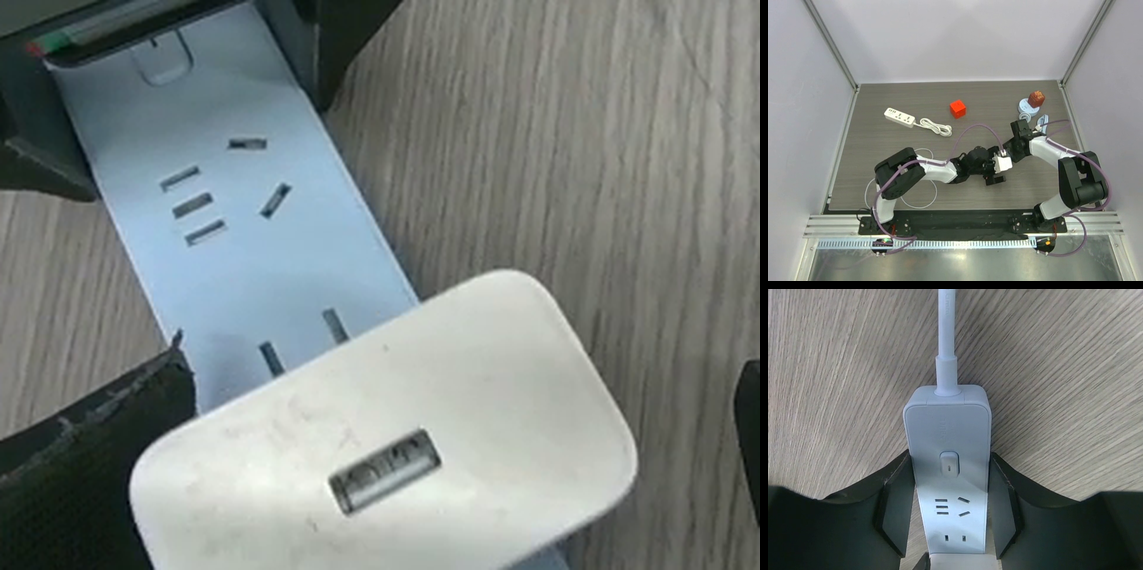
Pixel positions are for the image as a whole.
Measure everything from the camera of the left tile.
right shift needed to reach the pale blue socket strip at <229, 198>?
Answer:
no
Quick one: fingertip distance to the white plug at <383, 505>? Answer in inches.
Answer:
~2.2 in
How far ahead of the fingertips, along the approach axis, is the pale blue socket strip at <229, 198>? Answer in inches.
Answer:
~1.6 in
